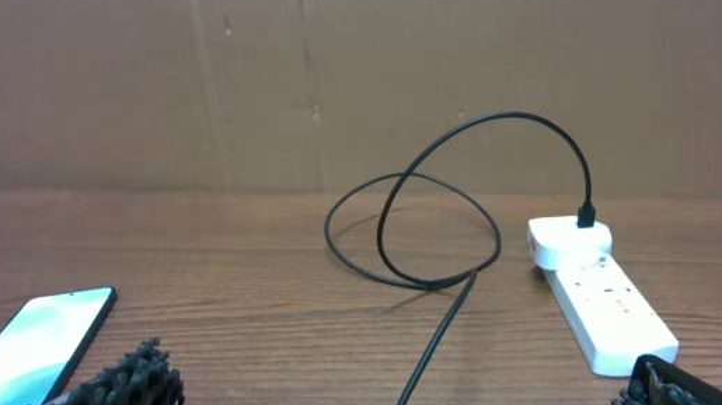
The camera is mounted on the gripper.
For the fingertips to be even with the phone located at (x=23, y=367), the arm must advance 0.18m.
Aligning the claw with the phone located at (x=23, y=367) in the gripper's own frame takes 0.29m left and 0.18m down.
